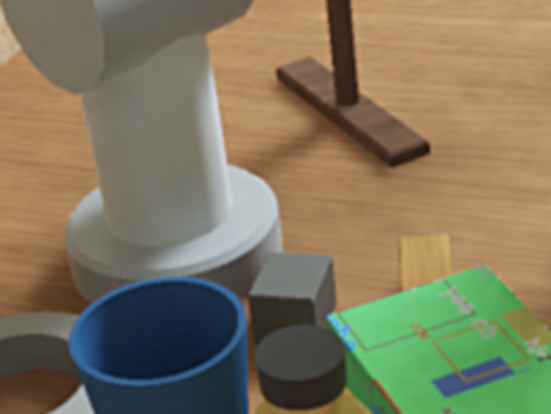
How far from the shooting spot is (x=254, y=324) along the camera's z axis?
2.438ft

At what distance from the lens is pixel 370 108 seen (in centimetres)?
94.1

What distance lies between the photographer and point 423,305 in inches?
24.66

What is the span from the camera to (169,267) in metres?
0.763

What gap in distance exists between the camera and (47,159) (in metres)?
0.957

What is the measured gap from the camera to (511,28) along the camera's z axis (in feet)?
3.442

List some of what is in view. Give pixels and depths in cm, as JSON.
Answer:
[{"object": "block", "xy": [292, 292], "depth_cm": 73.1}]
